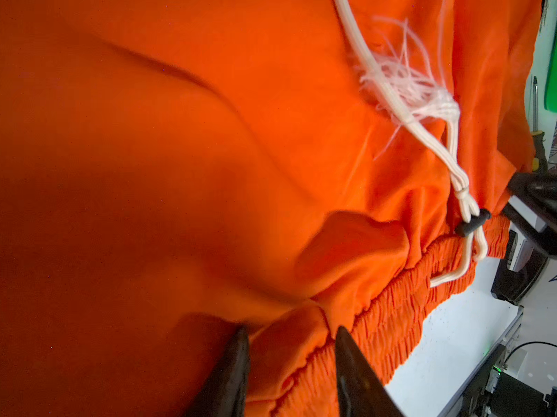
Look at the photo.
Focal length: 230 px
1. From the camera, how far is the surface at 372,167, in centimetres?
around 11.8 cm
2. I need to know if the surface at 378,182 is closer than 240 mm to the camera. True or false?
true
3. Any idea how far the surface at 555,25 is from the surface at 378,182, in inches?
around 20.0 in
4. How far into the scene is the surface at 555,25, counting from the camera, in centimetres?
around 33.9 cm
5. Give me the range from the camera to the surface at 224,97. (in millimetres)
around 77 mm
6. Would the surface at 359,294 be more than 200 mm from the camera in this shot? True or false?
false
